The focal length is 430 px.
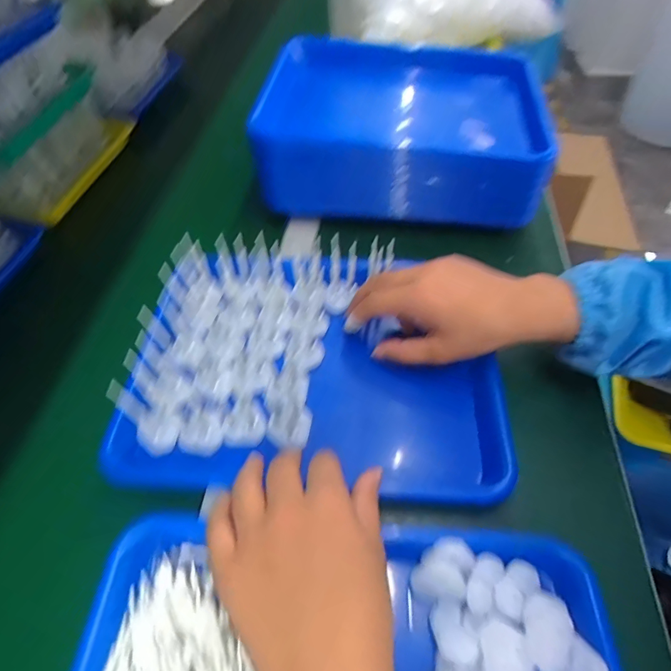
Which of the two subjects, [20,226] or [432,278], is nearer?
[432,278]

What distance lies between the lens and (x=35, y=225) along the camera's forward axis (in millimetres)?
529

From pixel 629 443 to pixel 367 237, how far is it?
1.429 feet

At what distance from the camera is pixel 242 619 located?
0.722ft

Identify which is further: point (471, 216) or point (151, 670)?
point (471, 216)

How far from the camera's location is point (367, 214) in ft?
1.71

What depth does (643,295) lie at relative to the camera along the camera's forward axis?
0.33m

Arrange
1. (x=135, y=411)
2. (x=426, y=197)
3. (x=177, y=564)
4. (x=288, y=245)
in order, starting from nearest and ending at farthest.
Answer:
(x=177, y=564) → (x=135, y=411) → (x=426, y=197) → (x=288, y=245)

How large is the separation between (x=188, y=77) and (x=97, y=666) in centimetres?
87.1

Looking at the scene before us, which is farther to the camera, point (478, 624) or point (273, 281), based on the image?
point (273, 281)

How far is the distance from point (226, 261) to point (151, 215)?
0.35m

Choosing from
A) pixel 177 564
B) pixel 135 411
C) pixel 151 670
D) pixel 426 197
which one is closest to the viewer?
pixel 151 670

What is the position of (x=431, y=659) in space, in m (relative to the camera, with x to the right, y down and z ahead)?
(0.061, 0.205, 0.271)

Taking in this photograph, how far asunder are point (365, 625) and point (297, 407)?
0.627ft

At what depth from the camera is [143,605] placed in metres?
0.29

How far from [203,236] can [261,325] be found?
0.35 metres

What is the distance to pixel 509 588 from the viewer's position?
11.25 inches

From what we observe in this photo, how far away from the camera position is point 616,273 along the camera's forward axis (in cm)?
32.9

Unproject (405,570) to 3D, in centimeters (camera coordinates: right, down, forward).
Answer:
(4.9, 16.5, 30.0)

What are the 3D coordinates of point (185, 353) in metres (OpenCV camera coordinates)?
(-0.140, 0.017, 0.399)

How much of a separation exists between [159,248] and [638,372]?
0.67 metres

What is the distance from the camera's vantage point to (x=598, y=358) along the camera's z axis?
13.61 inches

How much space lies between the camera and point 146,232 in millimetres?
702
